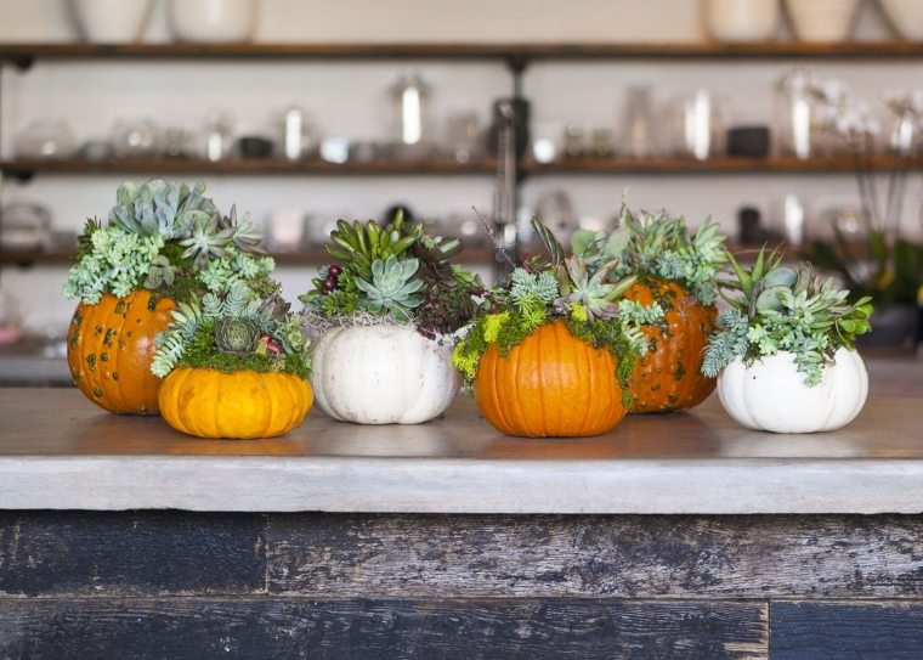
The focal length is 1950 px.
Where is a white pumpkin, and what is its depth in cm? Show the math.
Position in the image: (791, 395)
Edge pixels: (718, 395), (867, 391)
Span in the image = √((867 − 718)² + (395 − 391)²) = 149 px
Actual span ≈ 15.0 cm
Distance from the camera = focal length × actual span ÷ span in the image = 1950 × 15.0 ÷ 149 = 196.3 cm
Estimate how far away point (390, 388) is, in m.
2.005
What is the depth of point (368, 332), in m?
2.005
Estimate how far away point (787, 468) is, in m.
1.788
